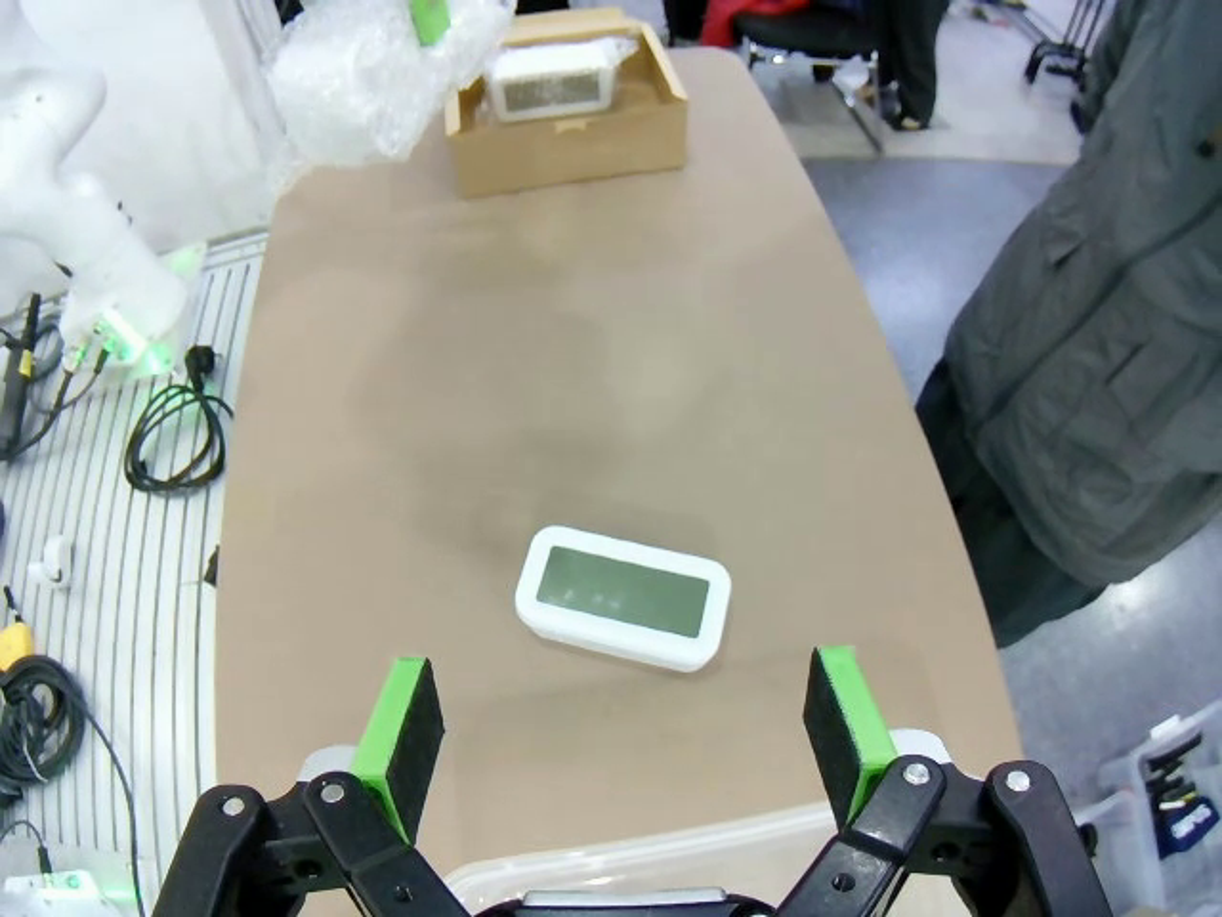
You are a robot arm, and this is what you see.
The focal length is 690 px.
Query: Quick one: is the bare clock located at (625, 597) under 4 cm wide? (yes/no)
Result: No.
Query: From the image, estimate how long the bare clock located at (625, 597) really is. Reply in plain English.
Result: Measured end to end, the bare clock located at (625, 597) is approximately 13.6 cm.
